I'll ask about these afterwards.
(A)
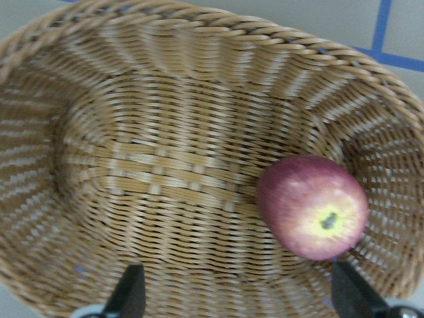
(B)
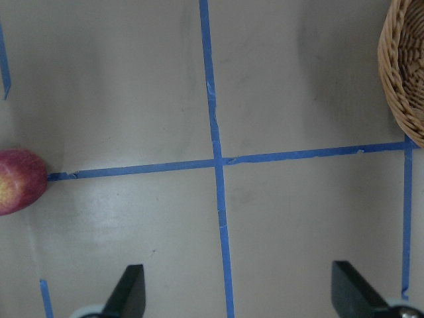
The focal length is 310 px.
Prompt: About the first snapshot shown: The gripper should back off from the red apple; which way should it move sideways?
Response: Left.

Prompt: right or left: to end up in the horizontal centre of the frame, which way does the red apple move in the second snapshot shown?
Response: Right.

